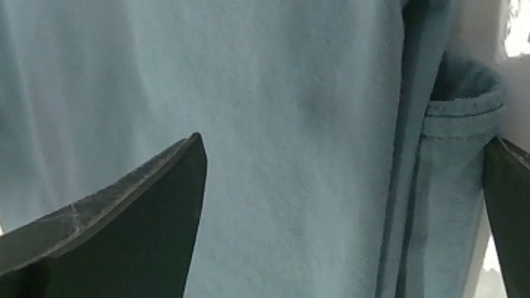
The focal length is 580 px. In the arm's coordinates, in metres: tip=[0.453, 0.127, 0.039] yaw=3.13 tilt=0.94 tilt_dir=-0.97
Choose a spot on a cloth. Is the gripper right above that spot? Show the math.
Cloth: pixel (160, 3)
Where the gripper would land: (349, 151)
Error right in the image ≈ -0.083 m
Error up in the image ≈ 0.037 m
Image right, in the arm's axes = (cos(yaw), sin(yaw)) = (cos(3.13), sin(3.13)) = (-1.000, 0.012)
Image up, in the arm's axes = (-sin(yaw), cos(yaw)) = (-0.012, -1.000)
Move = error right · image right + error up · image up = -0.083 · (-1.000, 0.012) + 0.037 · (-0.012, -1.000) = (0.083, -0.038) m
Target = tip + move = (0.453, 0.127) + (0.083, -0.038) = (0.536, 0.089) m
Length of the move = √(0.083² + (-0.038)²) = 0.091 m
Lined up (within 0.02 m)? 0.091 ≥ 0.02, so no
